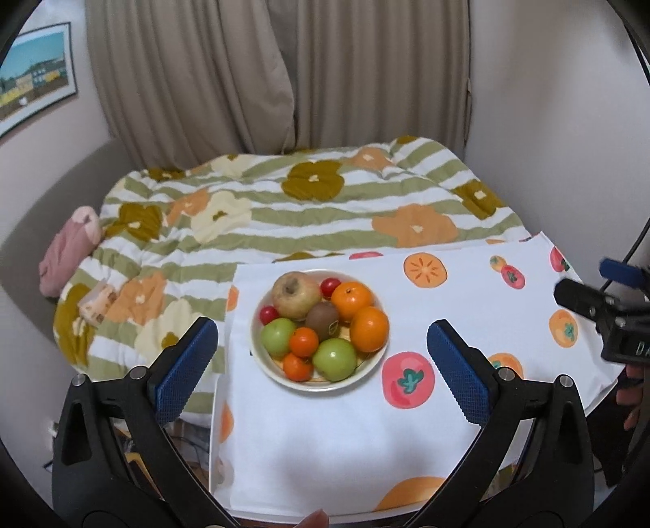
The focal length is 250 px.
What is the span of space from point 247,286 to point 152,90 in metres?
1.31

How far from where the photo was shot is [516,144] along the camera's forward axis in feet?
2.75

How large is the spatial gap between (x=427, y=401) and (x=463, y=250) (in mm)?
314

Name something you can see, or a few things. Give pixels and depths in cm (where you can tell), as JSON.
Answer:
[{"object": "apple", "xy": [295, 299], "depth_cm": 32.8}, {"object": "small patterned box", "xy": [98, 305]}, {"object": "cream bowl", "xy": [358, 373], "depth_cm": 27.2}, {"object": "striped flower quilt", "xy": [284, 211], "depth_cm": 88.2}, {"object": "kiwi", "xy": [323, 321], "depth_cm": 30.5}]

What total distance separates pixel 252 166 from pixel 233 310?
91.2 centimetres

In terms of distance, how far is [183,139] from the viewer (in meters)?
1.20

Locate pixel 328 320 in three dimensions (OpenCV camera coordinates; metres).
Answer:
(0.006, 0.090, 0.306)

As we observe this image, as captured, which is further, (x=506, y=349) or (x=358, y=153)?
(x=358, y=153)

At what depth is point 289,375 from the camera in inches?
11.05

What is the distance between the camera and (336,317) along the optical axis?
1.031 ft

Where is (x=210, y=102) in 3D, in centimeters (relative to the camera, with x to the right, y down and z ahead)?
(-56.8, -74.0, 101.4)

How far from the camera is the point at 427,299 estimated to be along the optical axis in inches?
14.93

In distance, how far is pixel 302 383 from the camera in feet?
0.92

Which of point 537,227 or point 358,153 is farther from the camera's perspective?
point 358,153

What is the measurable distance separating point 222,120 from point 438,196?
108.9 centimetres

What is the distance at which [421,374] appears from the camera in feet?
0.96

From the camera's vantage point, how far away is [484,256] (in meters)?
0.44

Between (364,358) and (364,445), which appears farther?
(364,358)
